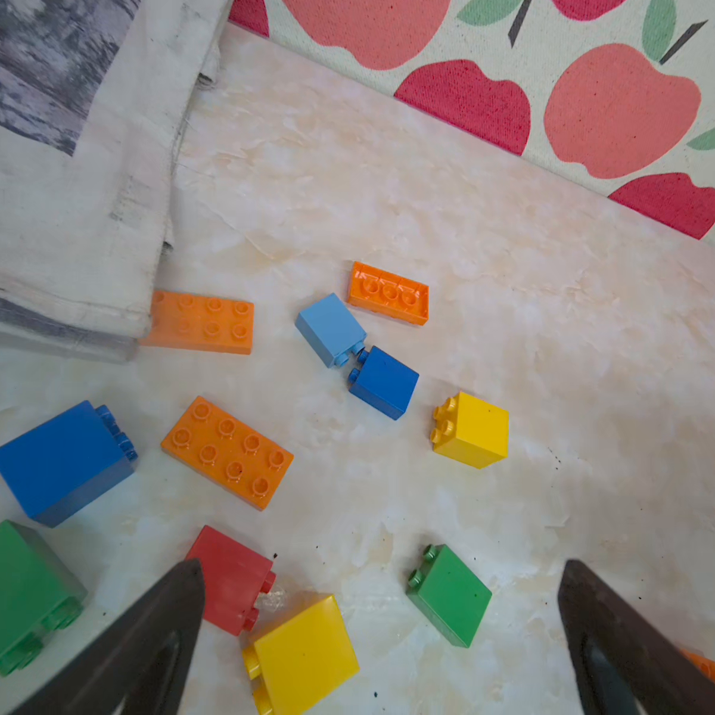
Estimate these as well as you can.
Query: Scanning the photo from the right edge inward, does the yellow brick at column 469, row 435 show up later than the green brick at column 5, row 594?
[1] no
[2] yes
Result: 1
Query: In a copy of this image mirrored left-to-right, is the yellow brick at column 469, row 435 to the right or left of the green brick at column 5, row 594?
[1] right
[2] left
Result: 2
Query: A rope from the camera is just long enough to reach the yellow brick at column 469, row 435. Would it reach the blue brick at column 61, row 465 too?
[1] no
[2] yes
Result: 2
